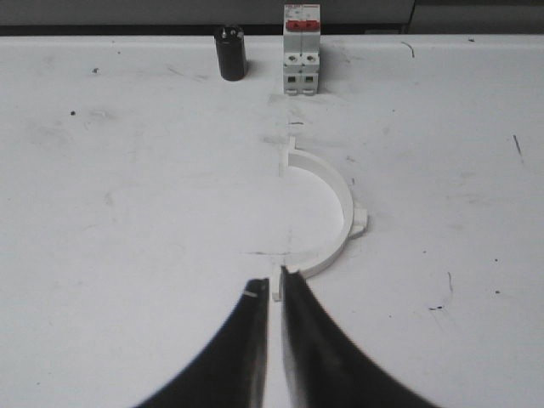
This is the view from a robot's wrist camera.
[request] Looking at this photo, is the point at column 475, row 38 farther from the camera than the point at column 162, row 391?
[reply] yes
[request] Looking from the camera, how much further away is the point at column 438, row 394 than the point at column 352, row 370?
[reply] 22.1 cm
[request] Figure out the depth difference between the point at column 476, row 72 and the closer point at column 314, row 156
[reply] 7.6 cm
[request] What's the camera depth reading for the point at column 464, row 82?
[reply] 44.3 cm
